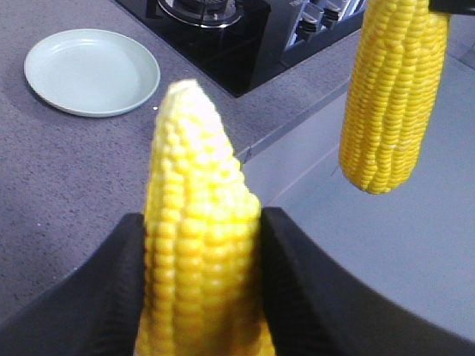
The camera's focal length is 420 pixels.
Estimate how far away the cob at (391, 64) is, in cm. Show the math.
Actual size: about 4.2 cm
Endpoints: (357, 57), (440, 75)
Apparent size = sqrt((440 - 357)^2 + (75 - 57)^2) = 85 px
Depth = focal length * actual size / apparent size = 420 * 4.2 / 85 = 20.8 cm
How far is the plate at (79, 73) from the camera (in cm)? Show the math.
Actual size: about 19.7 cm
Endpoints: (25, 73), (159, 73)
Apparent size = 159 - 25 = 134 px
Depth = focal length * actual size / apparent size = 420 * 19.7 / 134 = 61.7 cm
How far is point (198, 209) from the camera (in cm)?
10.3
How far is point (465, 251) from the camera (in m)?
1.700
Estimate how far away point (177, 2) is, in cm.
82.8
